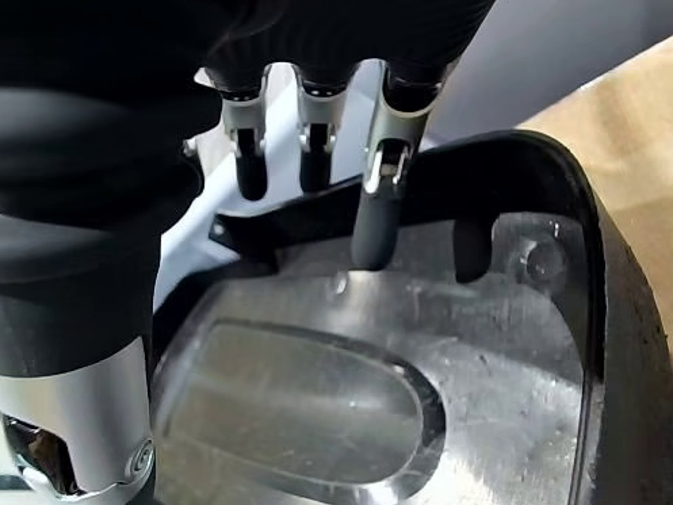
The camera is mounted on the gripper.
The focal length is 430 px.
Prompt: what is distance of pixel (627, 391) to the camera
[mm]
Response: 101 millimetres

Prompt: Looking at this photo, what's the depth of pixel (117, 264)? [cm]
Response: 6.0 centimetres

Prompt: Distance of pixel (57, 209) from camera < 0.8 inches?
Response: No

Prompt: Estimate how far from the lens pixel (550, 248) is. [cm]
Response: 14.8 centimetres

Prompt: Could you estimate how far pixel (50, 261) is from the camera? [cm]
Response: 5.2 centimetres

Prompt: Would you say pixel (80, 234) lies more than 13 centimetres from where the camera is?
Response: No

